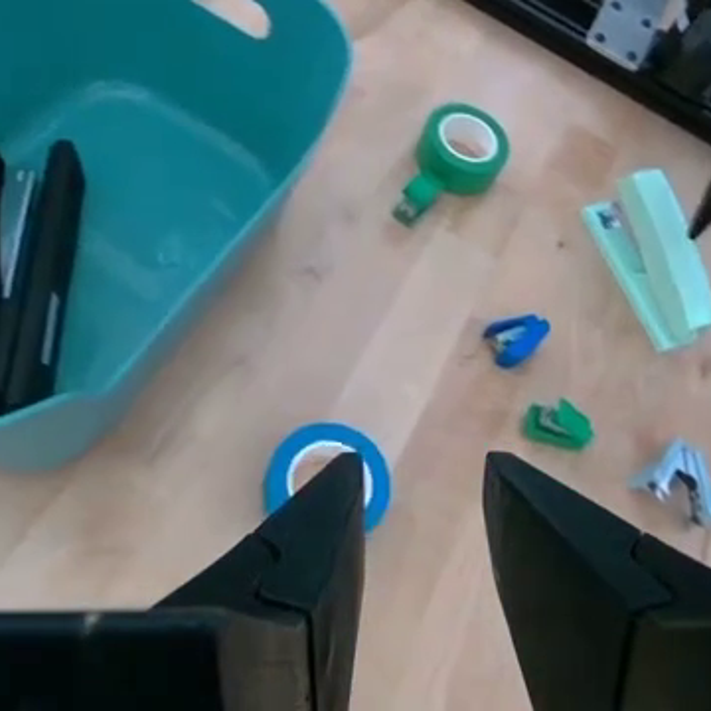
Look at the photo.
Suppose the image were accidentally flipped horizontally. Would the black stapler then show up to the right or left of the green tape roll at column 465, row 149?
right
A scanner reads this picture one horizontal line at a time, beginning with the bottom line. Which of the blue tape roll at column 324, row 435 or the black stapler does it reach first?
the blue tape roll
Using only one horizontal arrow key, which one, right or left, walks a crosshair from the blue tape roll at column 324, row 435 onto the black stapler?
left
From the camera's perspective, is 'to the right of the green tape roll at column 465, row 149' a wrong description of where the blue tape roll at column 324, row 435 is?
yes
